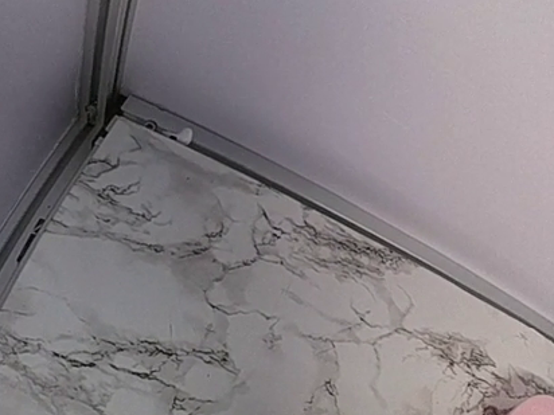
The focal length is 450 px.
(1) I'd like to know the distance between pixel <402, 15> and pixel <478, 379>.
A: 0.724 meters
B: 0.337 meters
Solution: B: 0.337 meters
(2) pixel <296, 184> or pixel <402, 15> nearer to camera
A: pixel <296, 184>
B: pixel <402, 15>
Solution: B: pixel <402, 15>
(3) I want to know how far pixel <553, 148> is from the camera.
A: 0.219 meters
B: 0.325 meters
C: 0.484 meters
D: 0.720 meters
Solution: B: 0.325 meters
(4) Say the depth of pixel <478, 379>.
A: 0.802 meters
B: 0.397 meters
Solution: B: 0.397 meters
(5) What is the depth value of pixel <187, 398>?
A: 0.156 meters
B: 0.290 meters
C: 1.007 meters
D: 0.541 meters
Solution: B: 0.290 meters
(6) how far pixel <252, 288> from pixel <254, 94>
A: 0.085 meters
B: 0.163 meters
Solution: B: 0.163 meters
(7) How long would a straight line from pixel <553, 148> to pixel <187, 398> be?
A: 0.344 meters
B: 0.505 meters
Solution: A: 0.344 meters
